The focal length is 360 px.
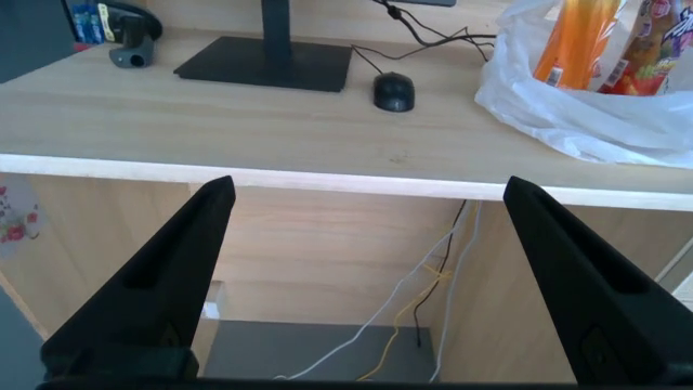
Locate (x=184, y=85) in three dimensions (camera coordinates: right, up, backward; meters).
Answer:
(-0.210, 0.155, -0.451)

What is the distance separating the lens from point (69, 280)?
1.697 feet

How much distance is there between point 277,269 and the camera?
1.043 m

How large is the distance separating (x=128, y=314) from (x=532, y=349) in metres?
0.747

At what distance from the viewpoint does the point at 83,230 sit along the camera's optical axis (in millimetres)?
530

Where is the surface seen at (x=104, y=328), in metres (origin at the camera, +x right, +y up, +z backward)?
(-0.048, -0.024, -0.070)

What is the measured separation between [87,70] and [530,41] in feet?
1.939

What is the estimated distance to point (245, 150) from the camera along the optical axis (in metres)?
0.331

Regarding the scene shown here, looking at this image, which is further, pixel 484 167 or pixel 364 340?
pixel 364 340

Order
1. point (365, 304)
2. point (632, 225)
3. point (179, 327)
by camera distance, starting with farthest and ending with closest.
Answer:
point (365, 304)
point (632, 225)
point (179, 327)

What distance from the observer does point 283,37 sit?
1.712 ft

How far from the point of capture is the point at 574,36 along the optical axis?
0.416 m

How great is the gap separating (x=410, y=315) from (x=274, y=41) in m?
0.938

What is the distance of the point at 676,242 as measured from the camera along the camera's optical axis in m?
0.410

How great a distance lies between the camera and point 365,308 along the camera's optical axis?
1.162m

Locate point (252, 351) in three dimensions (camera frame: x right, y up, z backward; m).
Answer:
(-0.301, -0.456, -1.118)

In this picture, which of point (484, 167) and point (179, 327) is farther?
point (484, 167)

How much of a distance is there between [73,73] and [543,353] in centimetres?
84.8

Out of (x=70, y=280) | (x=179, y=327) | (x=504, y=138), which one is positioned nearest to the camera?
(x=179, y=327)

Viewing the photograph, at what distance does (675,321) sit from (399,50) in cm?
66.4

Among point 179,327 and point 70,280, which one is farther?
point 70,280

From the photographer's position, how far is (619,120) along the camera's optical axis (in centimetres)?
32.8

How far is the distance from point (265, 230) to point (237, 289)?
277 millimetres
